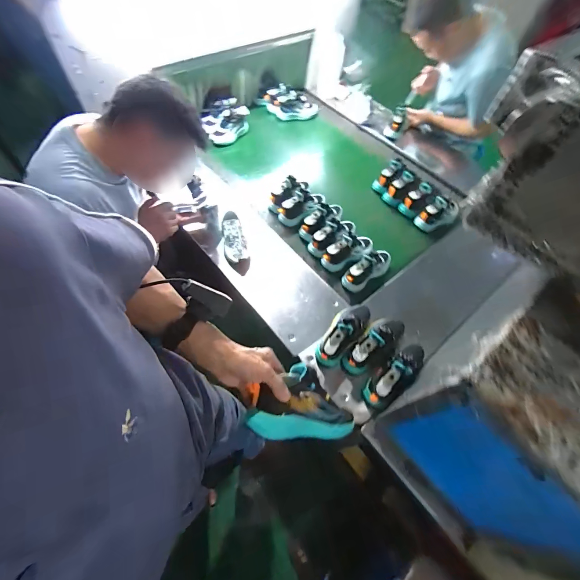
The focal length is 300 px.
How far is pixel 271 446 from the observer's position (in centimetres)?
146.2

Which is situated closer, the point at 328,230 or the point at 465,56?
the point at 328,230

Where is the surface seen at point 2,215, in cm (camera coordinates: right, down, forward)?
(-14.8, -3.8, 15.2)

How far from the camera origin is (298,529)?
1224mm

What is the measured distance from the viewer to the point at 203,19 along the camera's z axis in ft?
3.644

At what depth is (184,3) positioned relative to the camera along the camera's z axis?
41.47 inches

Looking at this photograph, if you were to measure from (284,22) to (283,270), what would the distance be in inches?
44.43

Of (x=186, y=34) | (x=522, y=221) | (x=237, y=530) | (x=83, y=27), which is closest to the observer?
(x=522, y=221)

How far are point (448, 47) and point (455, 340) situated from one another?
3.933 feet

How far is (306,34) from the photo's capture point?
137.7 centimetres

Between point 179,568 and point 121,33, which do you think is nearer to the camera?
point 121,33

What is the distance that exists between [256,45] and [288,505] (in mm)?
2009

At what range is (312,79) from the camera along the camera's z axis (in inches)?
62.58

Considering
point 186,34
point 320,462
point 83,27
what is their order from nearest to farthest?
point 83,27 < point 186,34 < point 320,462

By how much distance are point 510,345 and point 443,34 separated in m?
1.334

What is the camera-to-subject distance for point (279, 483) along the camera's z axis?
4.498 feet

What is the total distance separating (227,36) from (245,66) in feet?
0.487

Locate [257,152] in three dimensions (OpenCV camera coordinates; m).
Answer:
(-0.163, -0.688, 1.473)

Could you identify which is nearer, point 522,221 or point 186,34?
point 522,221

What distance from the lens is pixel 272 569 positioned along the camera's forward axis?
111.0 cm

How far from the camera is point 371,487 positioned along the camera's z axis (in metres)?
1.295

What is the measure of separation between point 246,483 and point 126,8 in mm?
1872

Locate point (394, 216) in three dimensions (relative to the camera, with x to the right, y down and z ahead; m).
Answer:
(0.432, -0.303, 1.221)
